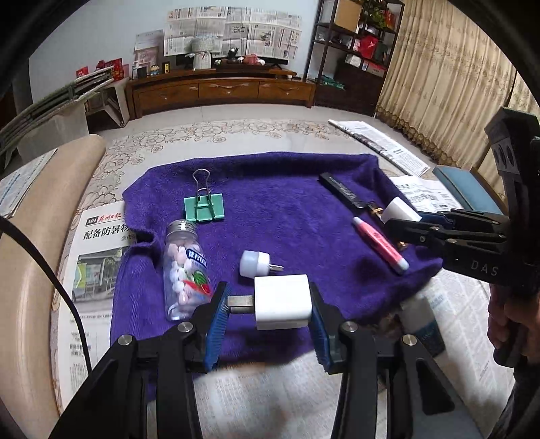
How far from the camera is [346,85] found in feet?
6.226

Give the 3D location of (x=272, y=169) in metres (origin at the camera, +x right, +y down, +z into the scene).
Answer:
(0.008, -0.087, 0.264)

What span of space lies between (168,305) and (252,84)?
2.040 metres

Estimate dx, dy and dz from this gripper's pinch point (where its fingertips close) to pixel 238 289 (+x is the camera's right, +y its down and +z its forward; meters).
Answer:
(-0.024, 0.011, 0.041)

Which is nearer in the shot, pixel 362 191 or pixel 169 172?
pixel 169 172

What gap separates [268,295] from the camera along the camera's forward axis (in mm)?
100

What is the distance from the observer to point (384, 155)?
398 mm

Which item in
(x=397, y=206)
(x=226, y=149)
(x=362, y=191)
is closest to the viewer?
(x=397, y=206)

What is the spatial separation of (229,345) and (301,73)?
2660 mm

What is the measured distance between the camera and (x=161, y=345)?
6.2 centimetres

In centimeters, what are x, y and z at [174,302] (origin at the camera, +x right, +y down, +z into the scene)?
(-6.3, 4.6, 12.8)

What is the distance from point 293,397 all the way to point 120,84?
2107 millimetres

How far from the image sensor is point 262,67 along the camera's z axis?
4.753 ft

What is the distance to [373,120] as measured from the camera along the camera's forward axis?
2152mm

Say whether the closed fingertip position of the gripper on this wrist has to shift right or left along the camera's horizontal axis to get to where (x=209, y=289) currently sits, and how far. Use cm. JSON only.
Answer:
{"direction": "left", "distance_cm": 4.3}

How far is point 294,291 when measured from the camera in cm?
10.1

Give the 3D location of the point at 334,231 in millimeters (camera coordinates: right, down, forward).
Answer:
(77, -5, 227)

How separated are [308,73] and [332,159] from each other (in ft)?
8.013

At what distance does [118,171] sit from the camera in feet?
0.867

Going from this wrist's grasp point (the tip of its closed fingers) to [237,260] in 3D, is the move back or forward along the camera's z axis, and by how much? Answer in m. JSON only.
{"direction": "forward", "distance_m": 0.058}

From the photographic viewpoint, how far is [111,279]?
159mm

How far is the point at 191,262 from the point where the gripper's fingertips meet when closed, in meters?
0.059

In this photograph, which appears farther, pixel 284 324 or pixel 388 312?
pixel 388 312

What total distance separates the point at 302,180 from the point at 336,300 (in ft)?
0.561

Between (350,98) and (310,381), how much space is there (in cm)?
276.0

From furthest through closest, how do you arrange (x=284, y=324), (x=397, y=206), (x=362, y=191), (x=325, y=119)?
(x=325, y=119), (x=362, y=191), (x=397, y=206), (x=284, y=324)

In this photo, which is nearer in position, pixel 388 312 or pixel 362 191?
pixel 388 312
